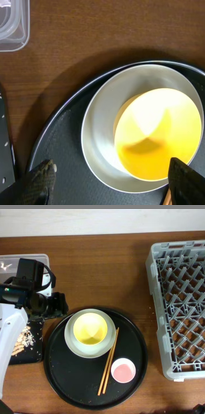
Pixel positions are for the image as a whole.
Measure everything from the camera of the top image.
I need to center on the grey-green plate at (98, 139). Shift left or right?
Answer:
left
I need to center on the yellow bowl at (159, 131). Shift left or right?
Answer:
right
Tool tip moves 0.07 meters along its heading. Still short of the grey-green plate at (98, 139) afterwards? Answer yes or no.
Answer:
yes
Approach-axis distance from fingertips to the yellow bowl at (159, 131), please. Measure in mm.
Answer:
165 millimeters
